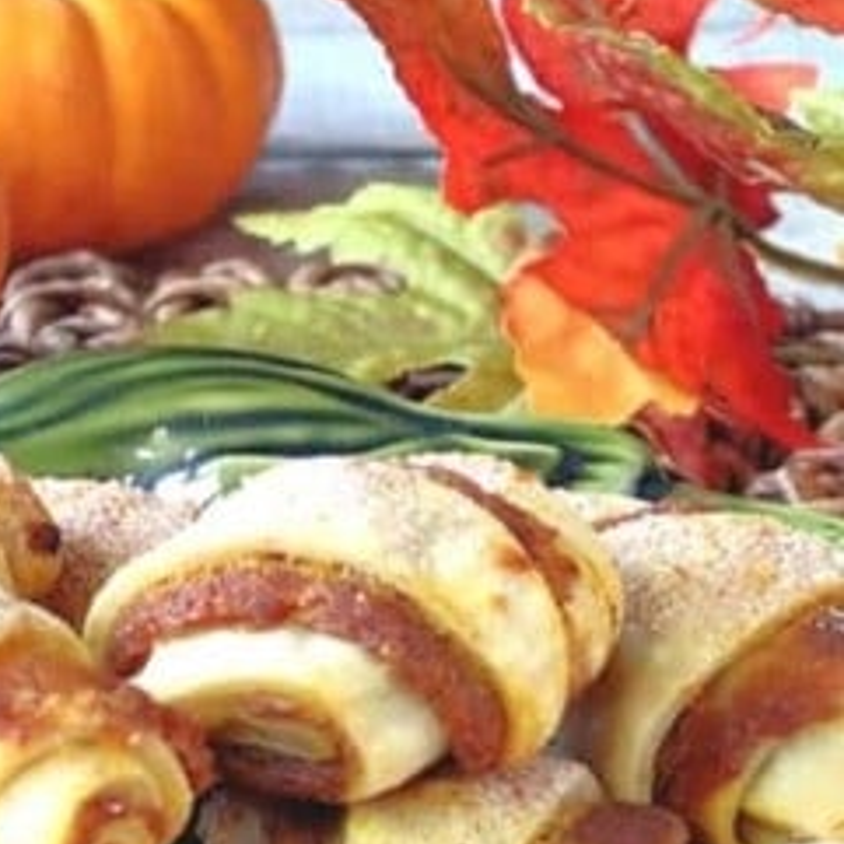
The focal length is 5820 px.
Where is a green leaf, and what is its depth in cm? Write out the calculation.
Location: (379, 320)
Endpoints: (148, 330), (499, 285)
Apparent size = √((499 - 148)² + (330 - 285)²) = 354 px
Actual size ≈ 4.6 cm
Distance = focal length × actual size / apparent size = 5820 × 4.6 / 354 = 75.6 cm
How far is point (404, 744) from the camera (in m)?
0.55
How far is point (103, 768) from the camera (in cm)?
52.9
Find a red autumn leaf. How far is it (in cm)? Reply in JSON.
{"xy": [597, 152], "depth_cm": 71.1}
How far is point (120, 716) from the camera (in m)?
0.53
